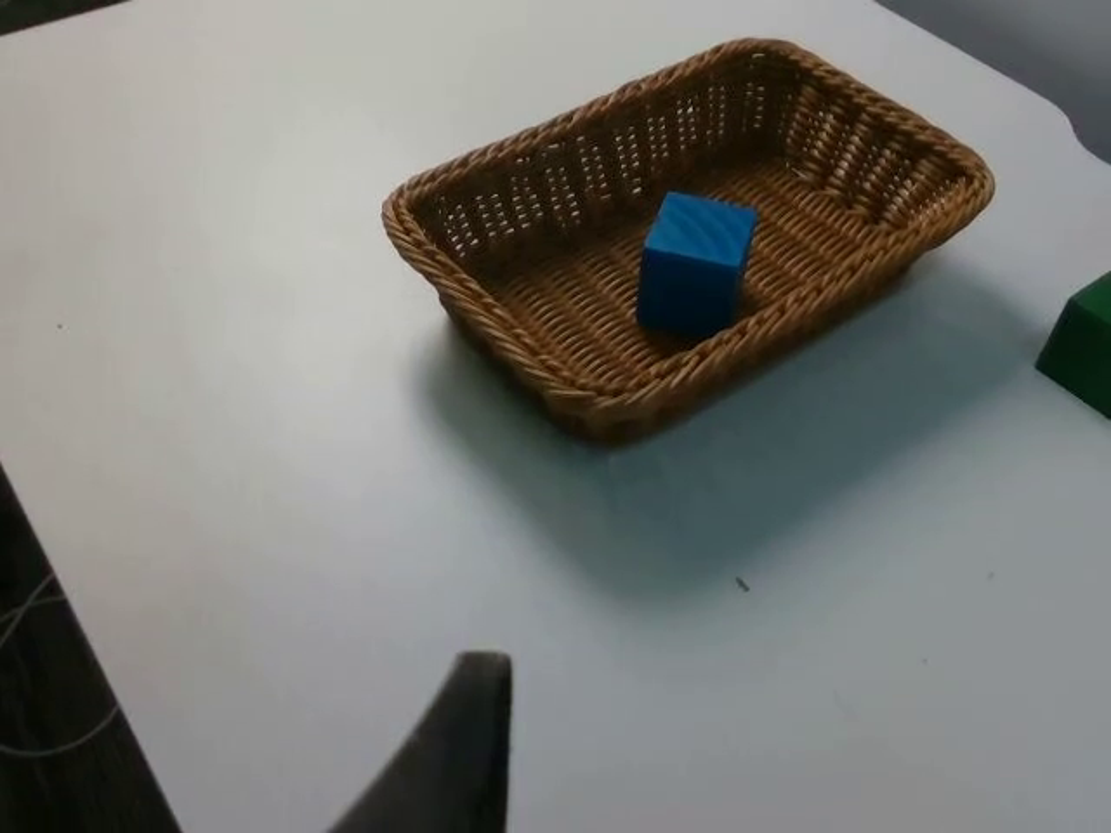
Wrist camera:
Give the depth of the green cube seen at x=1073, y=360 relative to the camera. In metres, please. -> ~0.554 m
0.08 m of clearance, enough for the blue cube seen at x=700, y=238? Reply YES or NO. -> YES
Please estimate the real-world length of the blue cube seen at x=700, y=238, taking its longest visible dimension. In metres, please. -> ~0.071 m
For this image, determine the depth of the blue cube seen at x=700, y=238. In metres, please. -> ~0.537 m
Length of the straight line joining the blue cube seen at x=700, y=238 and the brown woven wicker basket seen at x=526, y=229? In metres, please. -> ~0.117 m
